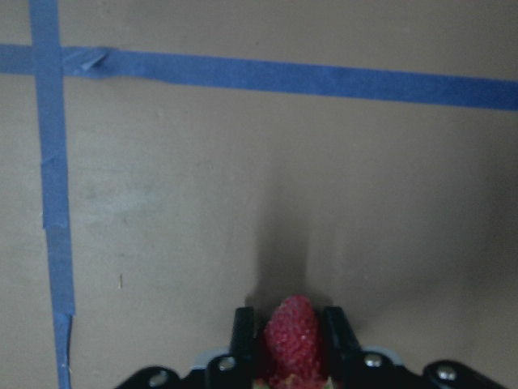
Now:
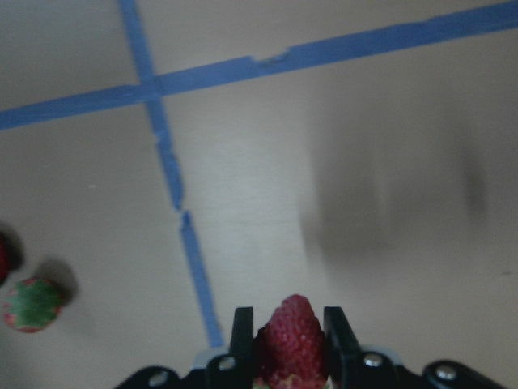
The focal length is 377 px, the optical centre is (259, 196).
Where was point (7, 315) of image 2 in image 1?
out of view
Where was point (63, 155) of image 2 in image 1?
out of view
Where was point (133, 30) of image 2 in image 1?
out of view
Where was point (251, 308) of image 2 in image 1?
moved
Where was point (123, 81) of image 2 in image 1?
out of view
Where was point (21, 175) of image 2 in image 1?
out of view
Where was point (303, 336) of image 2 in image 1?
moved
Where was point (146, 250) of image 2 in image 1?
out of view
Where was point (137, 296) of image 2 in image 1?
out of view
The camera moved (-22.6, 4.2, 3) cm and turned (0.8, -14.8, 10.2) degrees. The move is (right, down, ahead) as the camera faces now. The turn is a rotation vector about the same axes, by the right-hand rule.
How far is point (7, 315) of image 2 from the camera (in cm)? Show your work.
Same point in image 1: out of view, so can't triangulate
Estimated depth: about 21.4 cm
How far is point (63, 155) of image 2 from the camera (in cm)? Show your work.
Same point in image 1: out of view, so can't triangulate
Estimated depth: about 20.8 cm
